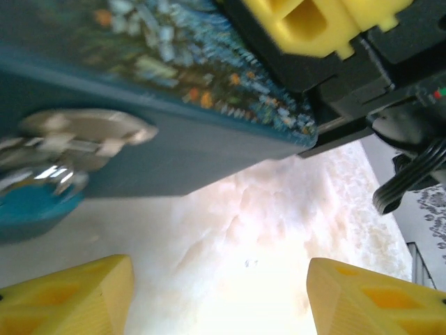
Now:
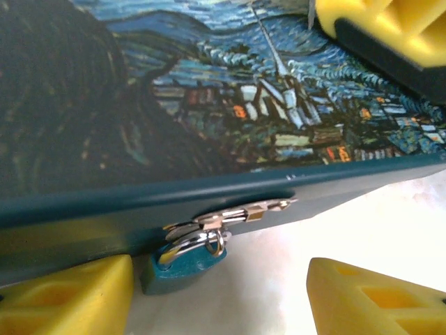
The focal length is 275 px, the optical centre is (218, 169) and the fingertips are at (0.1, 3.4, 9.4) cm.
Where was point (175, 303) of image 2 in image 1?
[9, 259]
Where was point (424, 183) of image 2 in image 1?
[284, 182]
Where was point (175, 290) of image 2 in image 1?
[11, 242]
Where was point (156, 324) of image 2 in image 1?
out of view
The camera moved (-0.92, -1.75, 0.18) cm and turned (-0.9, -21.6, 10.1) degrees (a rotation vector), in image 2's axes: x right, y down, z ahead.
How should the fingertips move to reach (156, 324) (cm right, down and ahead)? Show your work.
Same point in image 1: out of view, so can't triangulate
Estimated depth ≈ 9.6 cm
Right of the camera = (x - centre x) * depth / focal length = (156 - 218) * 9.6 / 275 = -2.2 cm
Down from the camera = (y - centre y) * depth / focal length = (324 - 169) * 9.6 / 275 = 5.4 cm
Offset = (right, down, depth) - fingertips = (-2.2, 5.4, 9.6) - (0.1, 3.4, 9.4) = (-2.3, 2.0, 0.2) cm
Between the fingers? no
